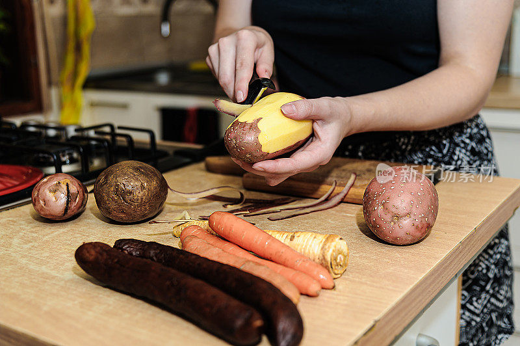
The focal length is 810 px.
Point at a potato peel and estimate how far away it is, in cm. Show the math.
Pixel: (295, 205)
Opposite edges: (244, 216), (333, 191)
Span in pixels = sqrt((333 - 244)^2 + (216 - 191)^2) = 92 px
True span ≈ 11.5 cm
Depth = focal length * true span / span in pixels = 810 * 11.5 / 92 = 101.2 cm
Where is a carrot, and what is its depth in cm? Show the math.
Pixel: (239, 252)
Opposite edges: (184, 228), (320, 288)
Span in pixels = sqrt((320 - 184)^2 + (288 - 228)^2) = 149 px
True span ≈ 14.5 cm
Depth = focal length * true span / span in pixels = 810 * 14.5 / 149 = 78.8 cm
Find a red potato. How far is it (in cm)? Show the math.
Pixel: (400, 205)
Opposite edges: (397, 166), (403, 244)
Span in pixels = sqrt((403 - 397)^2 + (244 - 166)^2) = 78 px
True span ≈ 8.4 cm
Depth = focal length * true span / span in pixels = 810 * 8.4 / 78 = 87.2 cm
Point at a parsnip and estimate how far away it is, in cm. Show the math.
Pixel: (302, 244)
Opposite edges: (173, 226), (348, 255)
Span in pixels = sqrt((348 - 173)^2 + (255 - 226)^2) = 177 px
True span ≈ 17.7 cm
Depth = focal length * true span / span in pixels = 810 * 17.7 / 177 = 81.0 cm
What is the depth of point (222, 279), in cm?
73.6
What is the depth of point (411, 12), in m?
1.136
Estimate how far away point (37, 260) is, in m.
0.849
